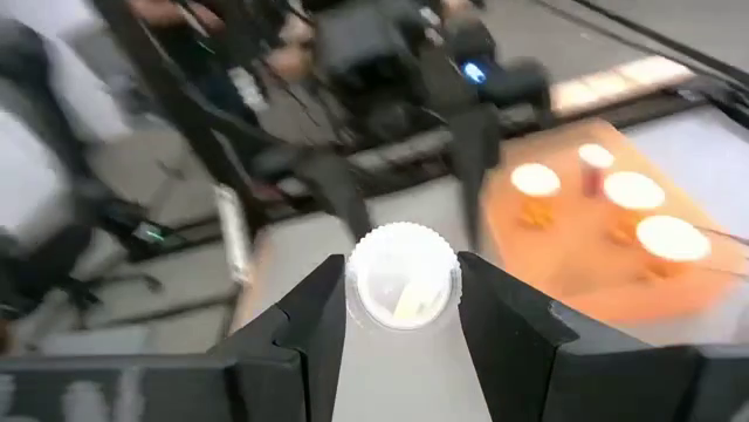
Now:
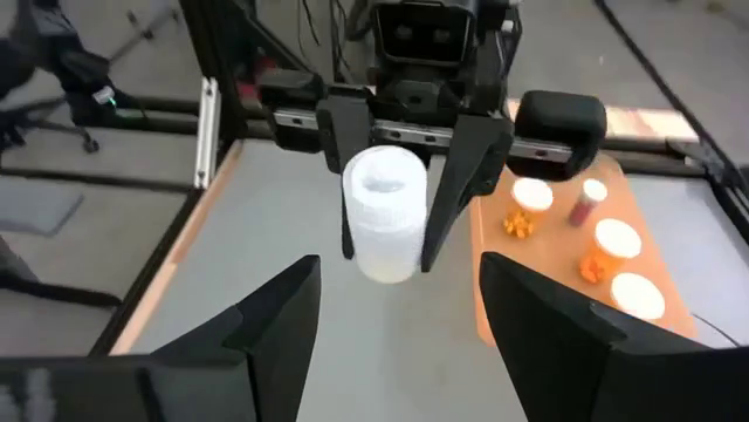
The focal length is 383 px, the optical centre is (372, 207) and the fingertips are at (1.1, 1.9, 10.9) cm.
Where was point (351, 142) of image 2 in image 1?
[336, 186]
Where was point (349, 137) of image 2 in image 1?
[332, 184]
